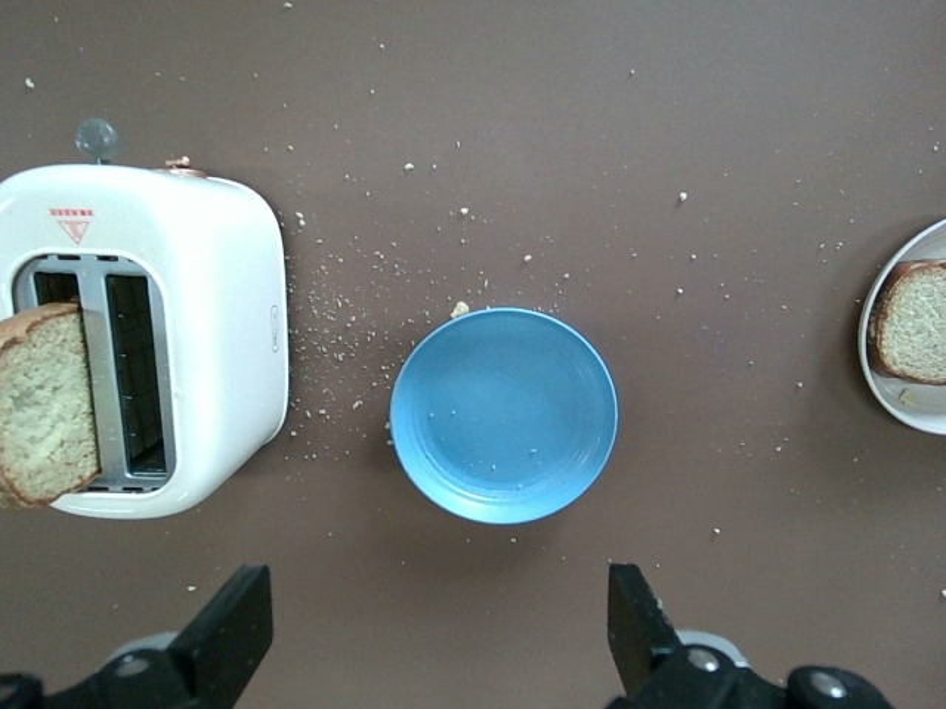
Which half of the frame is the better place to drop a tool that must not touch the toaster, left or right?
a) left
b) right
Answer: b)
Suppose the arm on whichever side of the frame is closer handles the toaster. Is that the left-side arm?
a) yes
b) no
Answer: a)
